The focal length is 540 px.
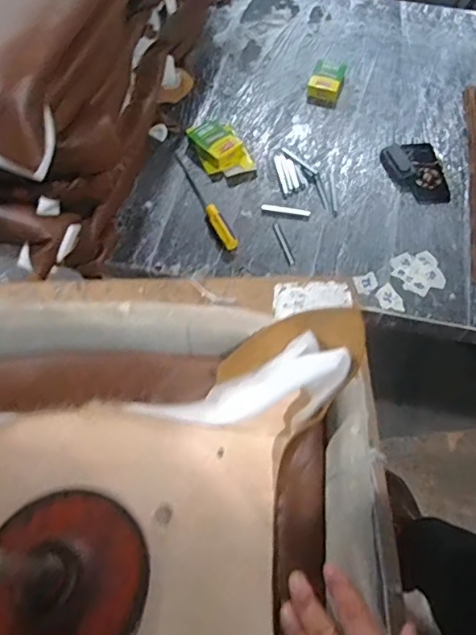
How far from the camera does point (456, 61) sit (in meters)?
1.335

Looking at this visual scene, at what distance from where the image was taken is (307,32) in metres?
1.410

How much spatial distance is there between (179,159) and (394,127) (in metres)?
0.513

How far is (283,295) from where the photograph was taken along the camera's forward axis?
693 millimetres

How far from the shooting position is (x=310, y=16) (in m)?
1.447

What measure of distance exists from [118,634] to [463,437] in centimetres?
107.9

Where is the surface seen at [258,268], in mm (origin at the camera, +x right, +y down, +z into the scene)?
(43, -101, 1069)

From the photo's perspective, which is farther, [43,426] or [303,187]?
[303,187]

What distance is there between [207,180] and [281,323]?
0.686m

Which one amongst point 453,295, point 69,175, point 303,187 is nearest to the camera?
point 69,175

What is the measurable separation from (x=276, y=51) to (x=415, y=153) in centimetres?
50.5

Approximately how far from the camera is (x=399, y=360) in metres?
1.673

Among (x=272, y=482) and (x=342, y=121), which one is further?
(x=342, y=121)

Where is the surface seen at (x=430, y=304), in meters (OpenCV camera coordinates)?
(0.371, -0.026, 1.013)

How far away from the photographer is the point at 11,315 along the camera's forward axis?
0.617 meters

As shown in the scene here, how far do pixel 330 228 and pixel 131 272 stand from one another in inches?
16.21

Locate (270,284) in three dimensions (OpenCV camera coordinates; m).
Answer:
(0.043, -0.045, 0.702)

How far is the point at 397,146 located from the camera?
3.847 feet

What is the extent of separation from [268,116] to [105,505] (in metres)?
0.990

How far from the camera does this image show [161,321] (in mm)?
601

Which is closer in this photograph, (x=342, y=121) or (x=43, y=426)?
(x=43, y=426)

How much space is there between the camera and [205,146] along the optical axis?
1156 mm

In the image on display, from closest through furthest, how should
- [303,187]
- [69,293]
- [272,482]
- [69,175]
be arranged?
1. [272,482]
2. [69,293]
3. [69,175]
4. [303,187]
